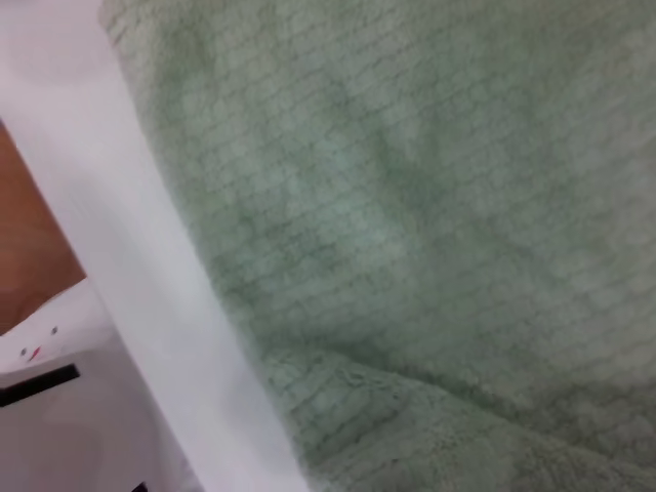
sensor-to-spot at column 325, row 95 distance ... 26.7 cm.
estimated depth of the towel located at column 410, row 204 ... 26.3 cm.
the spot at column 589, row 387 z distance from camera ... 25.2 cm.
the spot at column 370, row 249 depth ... 26.5 cm.
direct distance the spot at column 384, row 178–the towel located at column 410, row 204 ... 1.5 cm.
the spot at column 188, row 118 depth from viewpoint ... 27.6 cm.
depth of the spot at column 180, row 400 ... 29.0 cm.
